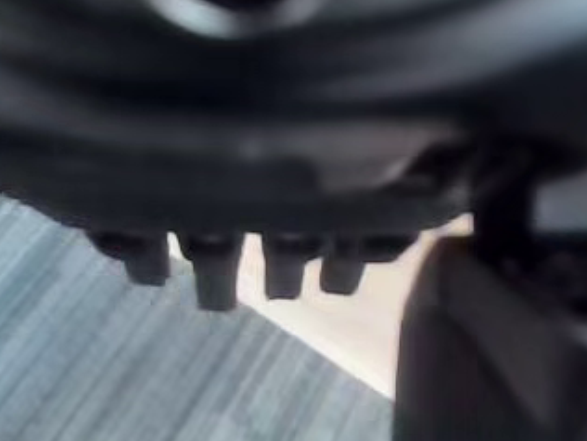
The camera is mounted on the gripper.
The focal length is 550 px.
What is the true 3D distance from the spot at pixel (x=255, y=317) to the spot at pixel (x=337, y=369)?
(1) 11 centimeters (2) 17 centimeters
1
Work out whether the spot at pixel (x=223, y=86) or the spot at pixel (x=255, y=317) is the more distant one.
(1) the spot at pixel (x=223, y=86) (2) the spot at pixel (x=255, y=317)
2
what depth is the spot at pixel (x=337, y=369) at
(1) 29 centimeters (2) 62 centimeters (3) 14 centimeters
2
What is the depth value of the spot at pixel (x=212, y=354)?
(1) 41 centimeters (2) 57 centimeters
2
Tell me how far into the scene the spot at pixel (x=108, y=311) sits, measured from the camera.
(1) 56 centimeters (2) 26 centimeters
1
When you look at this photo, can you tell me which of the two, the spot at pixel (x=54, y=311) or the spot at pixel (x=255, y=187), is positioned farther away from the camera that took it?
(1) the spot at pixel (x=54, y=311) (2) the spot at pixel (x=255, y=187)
1
